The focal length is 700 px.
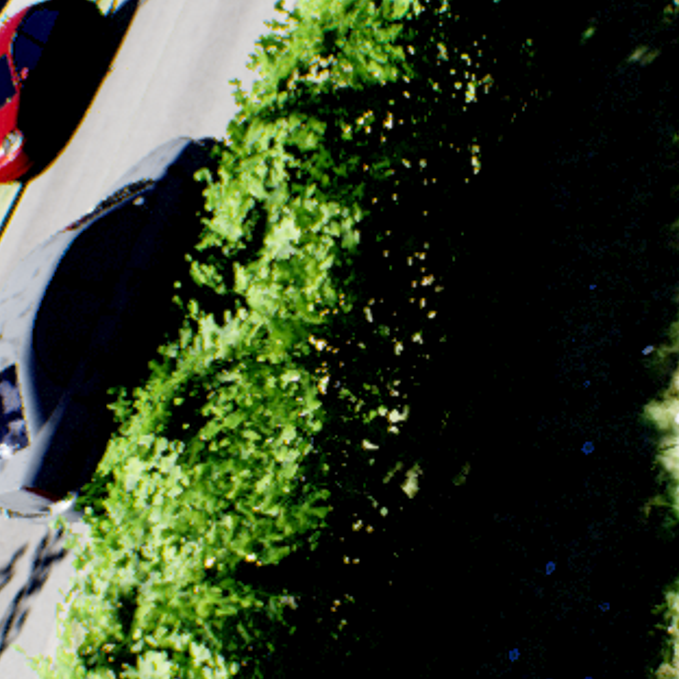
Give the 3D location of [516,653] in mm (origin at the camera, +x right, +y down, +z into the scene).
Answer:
(1050, 1878, 3830)

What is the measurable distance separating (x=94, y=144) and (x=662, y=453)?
46.0 feet

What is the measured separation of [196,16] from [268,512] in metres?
13.7

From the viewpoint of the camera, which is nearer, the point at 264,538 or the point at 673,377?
the point at 264,538

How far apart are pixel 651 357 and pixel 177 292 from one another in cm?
556

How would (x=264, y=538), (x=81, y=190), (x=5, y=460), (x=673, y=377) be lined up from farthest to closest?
(x=81, y=190) → (x=5, y=460) → (x=673, y=377) → (x=264, y=538)

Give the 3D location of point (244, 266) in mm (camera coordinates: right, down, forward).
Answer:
(-499, -385, 4272)

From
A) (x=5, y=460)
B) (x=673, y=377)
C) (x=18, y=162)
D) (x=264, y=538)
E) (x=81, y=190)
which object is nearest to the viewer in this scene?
(x=264, y=538)

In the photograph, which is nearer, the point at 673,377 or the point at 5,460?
the point at 673,377

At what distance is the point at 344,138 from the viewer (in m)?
4.42

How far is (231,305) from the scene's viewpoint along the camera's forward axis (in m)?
4.33

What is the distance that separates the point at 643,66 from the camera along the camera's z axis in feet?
18.3

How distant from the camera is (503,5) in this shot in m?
5.43

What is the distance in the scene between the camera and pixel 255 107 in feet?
16.7

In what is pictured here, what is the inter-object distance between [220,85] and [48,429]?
6.99 m

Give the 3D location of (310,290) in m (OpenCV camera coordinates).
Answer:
(-0.12, -0.23, 3.77)

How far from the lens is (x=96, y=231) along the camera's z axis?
26.5 ft

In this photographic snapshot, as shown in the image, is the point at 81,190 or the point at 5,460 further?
the point at 81,190

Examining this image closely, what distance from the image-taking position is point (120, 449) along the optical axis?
3.86 meters

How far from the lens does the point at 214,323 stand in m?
4.47

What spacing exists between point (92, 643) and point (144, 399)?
4.14ft

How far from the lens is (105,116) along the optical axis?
1592cm

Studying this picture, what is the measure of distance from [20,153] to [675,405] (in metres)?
15.7
